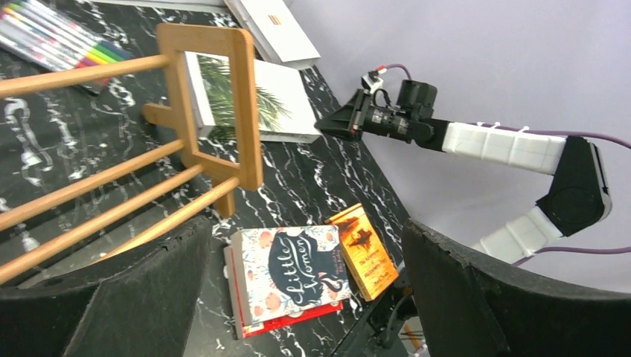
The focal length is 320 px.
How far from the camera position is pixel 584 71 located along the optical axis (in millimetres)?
602

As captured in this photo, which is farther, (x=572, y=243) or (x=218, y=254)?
(x=572, y=243)

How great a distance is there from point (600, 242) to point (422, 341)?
416 mm

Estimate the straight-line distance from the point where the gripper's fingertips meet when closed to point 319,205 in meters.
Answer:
0.510

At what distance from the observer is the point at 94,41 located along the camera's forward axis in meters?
0.479

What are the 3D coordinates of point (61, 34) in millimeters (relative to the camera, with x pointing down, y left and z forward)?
(-210, 354, 453)

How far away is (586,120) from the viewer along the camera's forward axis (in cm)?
62.0

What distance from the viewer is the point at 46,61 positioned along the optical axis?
16.67 inches

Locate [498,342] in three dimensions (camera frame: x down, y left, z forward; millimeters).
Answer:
(36, -43, 71)

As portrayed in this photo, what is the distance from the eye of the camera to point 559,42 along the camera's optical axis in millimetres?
609

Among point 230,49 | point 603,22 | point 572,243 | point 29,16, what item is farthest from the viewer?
point 572,243

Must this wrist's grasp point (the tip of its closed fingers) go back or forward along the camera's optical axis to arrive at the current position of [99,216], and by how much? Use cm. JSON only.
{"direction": "forward", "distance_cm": 20.6}

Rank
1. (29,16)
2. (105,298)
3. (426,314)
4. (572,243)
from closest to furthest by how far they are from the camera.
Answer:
1. (105,298)
2. (426,314)
3. (29,16)
4. (572,243)

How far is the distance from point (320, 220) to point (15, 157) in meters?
0.466

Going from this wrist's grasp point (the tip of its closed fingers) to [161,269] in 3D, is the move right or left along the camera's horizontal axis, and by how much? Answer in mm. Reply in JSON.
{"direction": "left", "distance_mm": 43}

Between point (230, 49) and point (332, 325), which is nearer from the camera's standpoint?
point (230, 49)

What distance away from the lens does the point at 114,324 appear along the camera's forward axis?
0.074 metres

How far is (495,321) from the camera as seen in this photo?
0.073 metres

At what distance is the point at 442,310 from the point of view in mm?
101

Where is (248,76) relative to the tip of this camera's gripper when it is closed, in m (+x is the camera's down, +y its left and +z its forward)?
(-0.135, 0.066, 0.207)

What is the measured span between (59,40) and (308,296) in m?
0.516

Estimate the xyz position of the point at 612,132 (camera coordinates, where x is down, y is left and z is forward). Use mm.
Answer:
(-94, -574, 602)

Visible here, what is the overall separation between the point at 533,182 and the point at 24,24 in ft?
3.109

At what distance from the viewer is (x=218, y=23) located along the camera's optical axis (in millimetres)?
702

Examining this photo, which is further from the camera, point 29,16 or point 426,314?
point 29,16

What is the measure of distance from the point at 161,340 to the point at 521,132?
0.553 m
